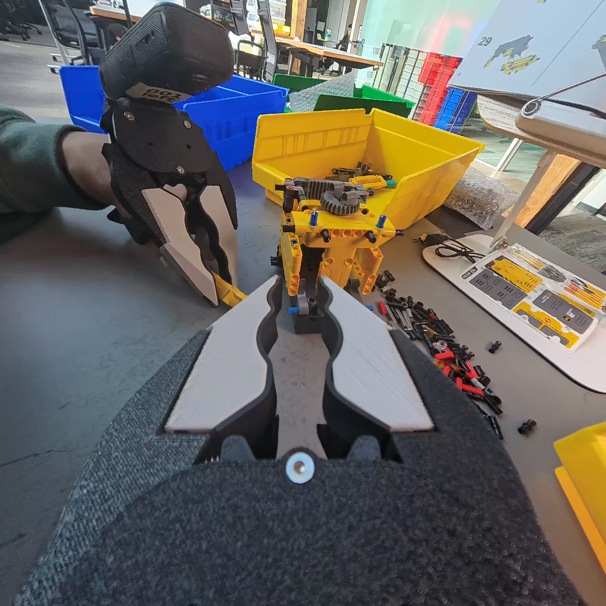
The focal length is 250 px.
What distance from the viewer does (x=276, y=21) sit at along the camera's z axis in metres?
3.925

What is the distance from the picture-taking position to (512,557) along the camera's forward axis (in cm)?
4.1

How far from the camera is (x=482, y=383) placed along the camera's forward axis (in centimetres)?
21.2

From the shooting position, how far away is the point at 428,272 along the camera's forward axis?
0.320m

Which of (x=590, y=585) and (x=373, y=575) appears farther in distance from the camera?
(x=590, y=585)

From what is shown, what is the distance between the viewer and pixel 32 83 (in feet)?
9.239

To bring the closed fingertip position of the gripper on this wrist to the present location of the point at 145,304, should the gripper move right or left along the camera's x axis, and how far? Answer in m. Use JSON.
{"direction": "left", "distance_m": 0.139}

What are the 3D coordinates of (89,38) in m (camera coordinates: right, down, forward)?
(-2.047, -2.534, 2.438)

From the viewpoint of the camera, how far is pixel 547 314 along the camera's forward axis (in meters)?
0.278

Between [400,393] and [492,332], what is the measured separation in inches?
10.06

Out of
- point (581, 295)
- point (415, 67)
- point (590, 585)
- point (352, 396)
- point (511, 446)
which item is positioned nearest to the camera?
point (352, 396)

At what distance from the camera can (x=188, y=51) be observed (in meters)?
0.136

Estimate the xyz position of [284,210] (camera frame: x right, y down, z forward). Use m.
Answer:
(-0.016, -0.080, 0.221)

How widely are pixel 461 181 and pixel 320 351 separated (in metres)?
0.431

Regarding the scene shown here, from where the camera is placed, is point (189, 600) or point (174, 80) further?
point (174, 80)

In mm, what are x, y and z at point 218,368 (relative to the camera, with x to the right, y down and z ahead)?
(-26, 20, 78)

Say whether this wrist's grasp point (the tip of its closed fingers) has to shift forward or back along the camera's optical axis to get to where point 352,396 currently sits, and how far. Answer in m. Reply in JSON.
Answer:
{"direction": "back", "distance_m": 0.082}

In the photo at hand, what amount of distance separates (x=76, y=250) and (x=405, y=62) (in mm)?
6106

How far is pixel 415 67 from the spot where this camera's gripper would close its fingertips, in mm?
5919

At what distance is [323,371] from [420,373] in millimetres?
133

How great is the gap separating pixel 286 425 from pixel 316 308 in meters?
0.090

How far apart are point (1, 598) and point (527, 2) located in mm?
547

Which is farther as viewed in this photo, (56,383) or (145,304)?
(145,304)

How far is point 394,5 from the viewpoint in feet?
13.473

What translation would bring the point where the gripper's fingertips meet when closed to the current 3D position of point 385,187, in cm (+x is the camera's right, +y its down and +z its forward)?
(15.5, -20.4, 32.6)

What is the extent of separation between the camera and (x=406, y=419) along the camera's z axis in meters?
0.064

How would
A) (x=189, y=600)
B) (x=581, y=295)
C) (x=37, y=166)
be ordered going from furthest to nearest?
(x=581, y=295)
(x=37, y=166)
(x=189, y=600)
